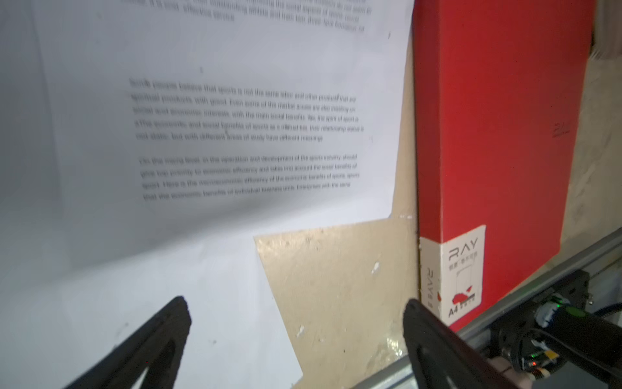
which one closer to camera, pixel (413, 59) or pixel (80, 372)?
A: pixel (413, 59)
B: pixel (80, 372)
B
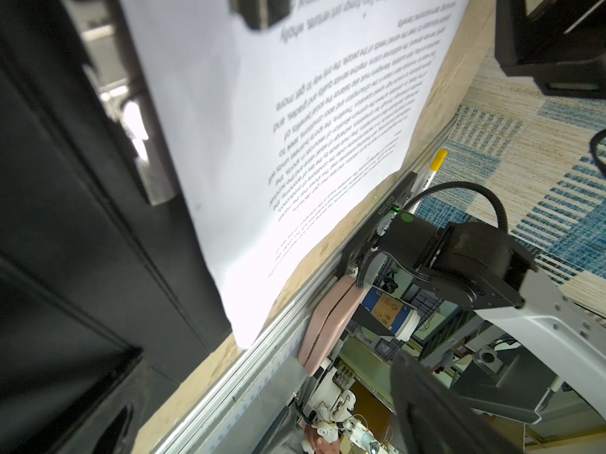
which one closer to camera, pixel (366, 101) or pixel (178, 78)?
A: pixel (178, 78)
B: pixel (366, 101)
A
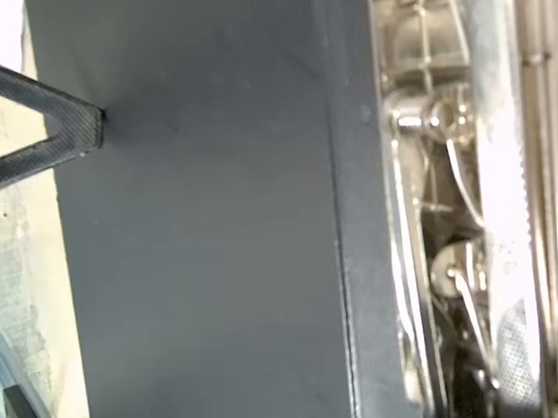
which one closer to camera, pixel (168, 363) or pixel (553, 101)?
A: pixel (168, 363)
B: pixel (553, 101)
B
